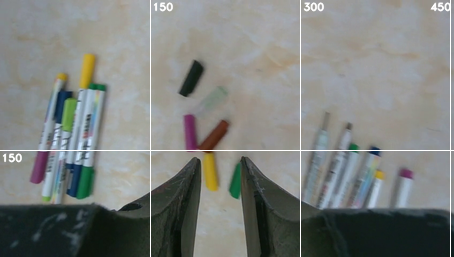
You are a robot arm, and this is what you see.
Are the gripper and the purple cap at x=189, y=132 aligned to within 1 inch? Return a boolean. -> False
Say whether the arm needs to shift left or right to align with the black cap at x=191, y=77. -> left
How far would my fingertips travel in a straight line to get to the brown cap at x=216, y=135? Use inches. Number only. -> 4.1
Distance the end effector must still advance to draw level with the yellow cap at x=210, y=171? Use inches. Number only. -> 1.9
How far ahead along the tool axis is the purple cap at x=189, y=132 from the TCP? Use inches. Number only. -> 3.2
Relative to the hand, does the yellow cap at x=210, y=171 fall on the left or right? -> left
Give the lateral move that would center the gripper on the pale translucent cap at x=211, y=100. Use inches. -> left by 0.5
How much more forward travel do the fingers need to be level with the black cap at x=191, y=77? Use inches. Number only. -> 5.0
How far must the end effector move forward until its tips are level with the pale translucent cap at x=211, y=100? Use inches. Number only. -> 4.4
